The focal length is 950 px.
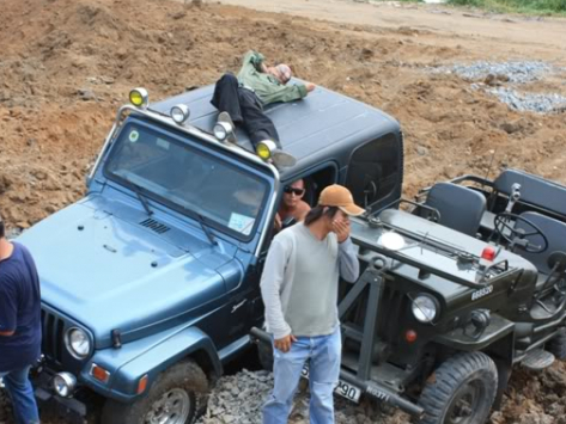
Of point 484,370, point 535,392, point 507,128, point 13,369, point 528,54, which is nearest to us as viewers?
point 13,369

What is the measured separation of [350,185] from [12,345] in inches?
121

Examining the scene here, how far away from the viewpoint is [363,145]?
745cm

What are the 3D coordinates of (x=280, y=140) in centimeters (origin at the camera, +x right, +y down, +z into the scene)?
(-2, -54, 713)

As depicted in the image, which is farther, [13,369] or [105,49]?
[105,49]

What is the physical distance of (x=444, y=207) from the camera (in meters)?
7.97

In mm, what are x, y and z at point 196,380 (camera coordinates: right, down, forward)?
(-572, 1120, 6273)

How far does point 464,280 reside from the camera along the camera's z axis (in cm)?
609

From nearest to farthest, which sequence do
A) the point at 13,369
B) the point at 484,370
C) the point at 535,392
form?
the point at 13,369 → the point at 484,370 → the point at 535,392

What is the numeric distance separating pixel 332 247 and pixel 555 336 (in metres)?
3.09

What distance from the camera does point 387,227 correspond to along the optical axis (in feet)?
22.0

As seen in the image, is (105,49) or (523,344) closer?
(523,344)

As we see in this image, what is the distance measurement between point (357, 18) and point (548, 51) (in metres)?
4.64

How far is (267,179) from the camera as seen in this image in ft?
22.0

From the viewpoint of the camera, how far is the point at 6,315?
5.18 m

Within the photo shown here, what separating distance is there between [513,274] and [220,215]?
6.91ft

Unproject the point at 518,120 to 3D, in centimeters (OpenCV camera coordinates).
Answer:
(329, -128, 1326)

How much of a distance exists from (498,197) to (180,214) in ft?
10.5

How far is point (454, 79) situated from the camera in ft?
48.2

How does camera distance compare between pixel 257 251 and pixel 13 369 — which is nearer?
pixel 13 369

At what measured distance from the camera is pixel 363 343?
6.14 m

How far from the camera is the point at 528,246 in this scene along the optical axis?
7790mm

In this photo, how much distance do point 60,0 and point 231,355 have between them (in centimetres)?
1051
